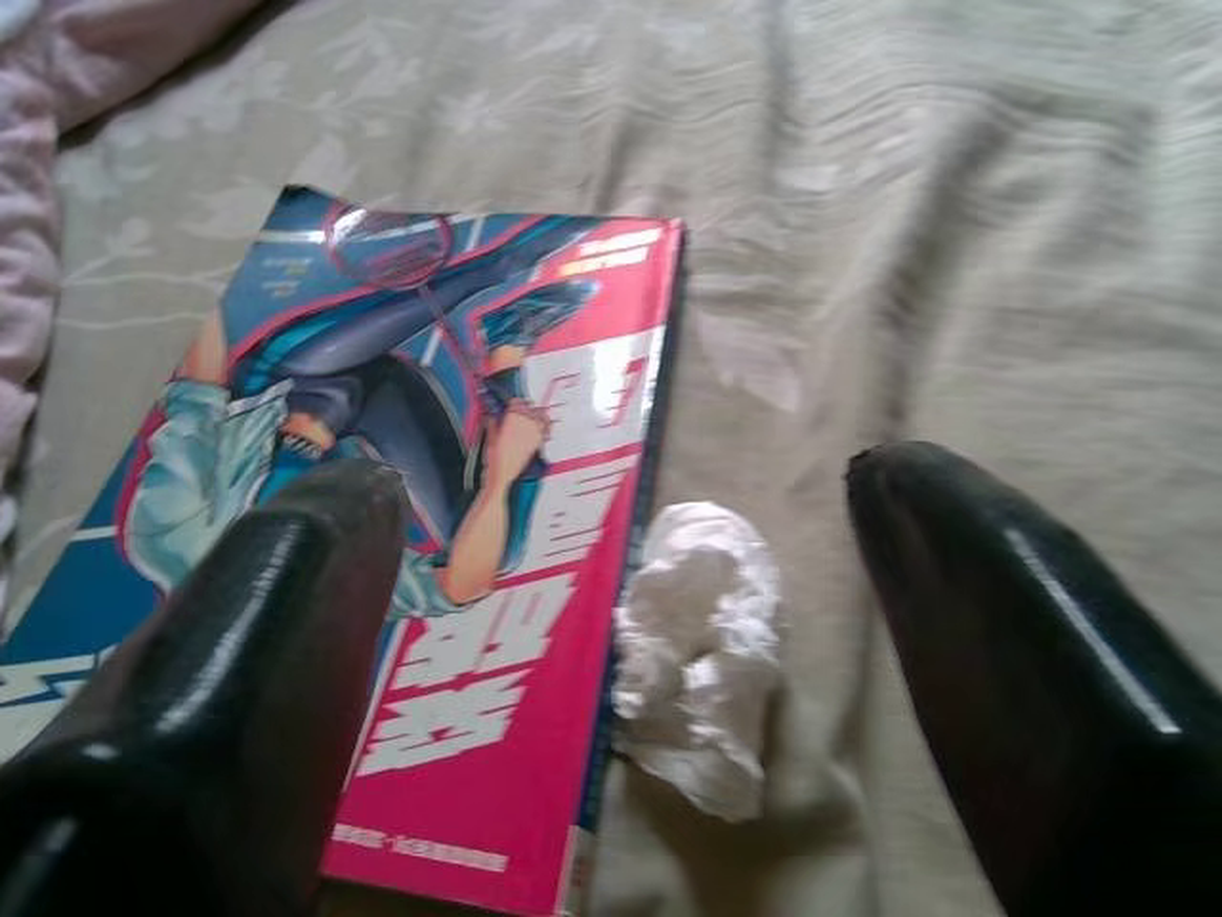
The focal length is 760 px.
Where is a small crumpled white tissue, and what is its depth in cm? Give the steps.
Location: (703, 640)
Edge pixels: (690, 801), (702, 504)
Apparent size = √((702 - 690)² + (801 - 504)²) = 297 px
Physical size ≈ 6.3 cm
Depth = focal length × physical size / apparent size = 760 × 6.3 / 297 = 16.1 cm
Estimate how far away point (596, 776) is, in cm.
14.9
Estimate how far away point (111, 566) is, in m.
0.182
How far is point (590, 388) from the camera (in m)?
0.205
